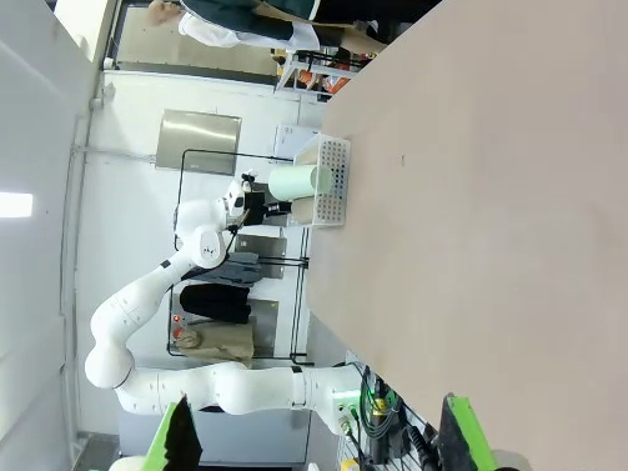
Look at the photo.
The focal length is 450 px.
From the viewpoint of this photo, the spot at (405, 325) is 65.3 cm away.
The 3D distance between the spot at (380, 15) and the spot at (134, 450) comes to 413.1 cm.
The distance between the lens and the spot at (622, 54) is 29.0 cm.
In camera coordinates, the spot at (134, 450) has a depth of 379.6 cm.
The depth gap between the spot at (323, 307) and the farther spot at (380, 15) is 95.5 cm.
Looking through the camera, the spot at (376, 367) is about 73.8 cm away.
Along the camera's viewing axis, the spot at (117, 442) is 397.9 cm out.
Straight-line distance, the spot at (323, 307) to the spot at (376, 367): 37.5 cm.
